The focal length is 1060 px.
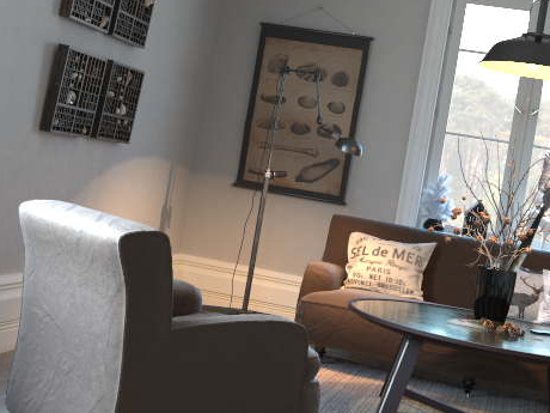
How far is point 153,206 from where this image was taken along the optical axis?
6668 millimetres

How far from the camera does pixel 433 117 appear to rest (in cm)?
697

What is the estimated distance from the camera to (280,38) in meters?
7.14

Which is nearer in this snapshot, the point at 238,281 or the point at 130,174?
the point at 130,174

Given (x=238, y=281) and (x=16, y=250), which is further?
(x=238, y=281)

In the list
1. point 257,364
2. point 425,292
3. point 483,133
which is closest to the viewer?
point 257,364

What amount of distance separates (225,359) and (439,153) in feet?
12.8

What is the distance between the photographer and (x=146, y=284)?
3.18m

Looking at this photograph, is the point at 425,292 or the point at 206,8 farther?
the point at 206,8

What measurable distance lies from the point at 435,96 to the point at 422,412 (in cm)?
253

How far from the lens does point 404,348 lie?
451cm

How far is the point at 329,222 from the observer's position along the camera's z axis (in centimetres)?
711

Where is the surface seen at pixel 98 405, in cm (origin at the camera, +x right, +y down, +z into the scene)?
(-53, 60, 325)

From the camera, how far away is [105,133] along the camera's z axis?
5.56 m

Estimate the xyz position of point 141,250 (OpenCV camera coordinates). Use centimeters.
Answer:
(-39, 13, 316)

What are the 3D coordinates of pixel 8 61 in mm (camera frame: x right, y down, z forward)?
(-1145, -623, 4544)

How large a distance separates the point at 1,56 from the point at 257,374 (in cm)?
191

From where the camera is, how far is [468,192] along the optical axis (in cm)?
695

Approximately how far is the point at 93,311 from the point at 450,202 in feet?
13.0

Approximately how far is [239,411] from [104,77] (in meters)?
2.53

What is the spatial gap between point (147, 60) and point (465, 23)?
220 cm

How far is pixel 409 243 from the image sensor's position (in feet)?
20.9

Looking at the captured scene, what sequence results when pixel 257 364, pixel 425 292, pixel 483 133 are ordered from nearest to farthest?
1. pixel 257 364
2. pixel 425 292
3. pixel 483 133
